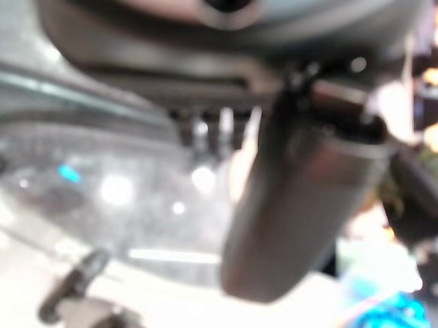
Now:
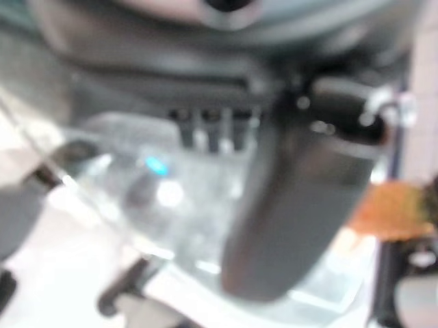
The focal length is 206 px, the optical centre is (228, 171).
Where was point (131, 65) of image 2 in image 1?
on the gripper
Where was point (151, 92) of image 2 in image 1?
on the gripper
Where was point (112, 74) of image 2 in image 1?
on the gripper
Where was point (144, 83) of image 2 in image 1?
on the gripper
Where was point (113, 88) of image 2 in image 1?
on the gripper
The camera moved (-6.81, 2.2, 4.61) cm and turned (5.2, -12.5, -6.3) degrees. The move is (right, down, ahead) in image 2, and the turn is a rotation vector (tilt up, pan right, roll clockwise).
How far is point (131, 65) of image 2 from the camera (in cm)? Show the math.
Match in image 1: it moves with the camera, so can't triangulate
Depth by eye ≈ 5.2 cm
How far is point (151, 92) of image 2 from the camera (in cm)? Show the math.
Match in image 1: it moves with the camera, so can't triangulate
Depth by eye ≈ 6.6 cm
